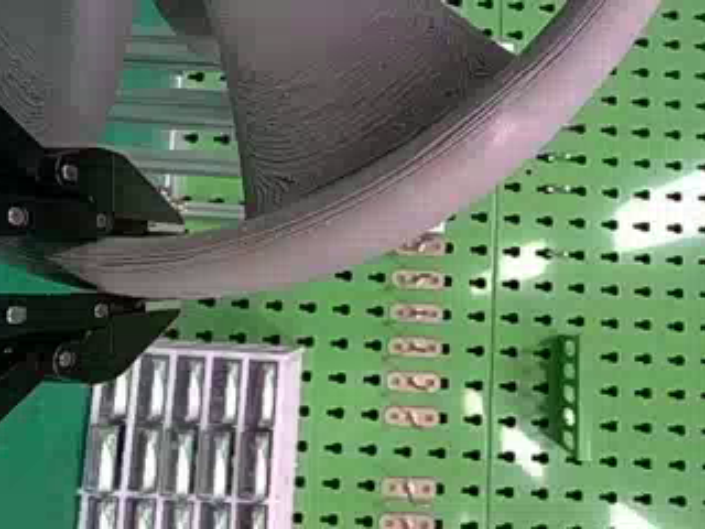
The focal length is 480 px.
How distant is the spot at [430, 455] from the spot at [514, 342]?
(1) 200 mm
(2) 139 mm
1
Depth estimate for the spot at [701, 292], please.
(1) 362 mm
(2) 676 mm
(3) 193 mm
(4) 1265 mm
2
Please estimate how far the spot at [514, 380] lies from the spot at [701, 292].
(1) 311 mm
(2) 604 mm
1
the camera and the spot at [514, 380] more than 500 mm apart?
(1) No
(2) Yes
2
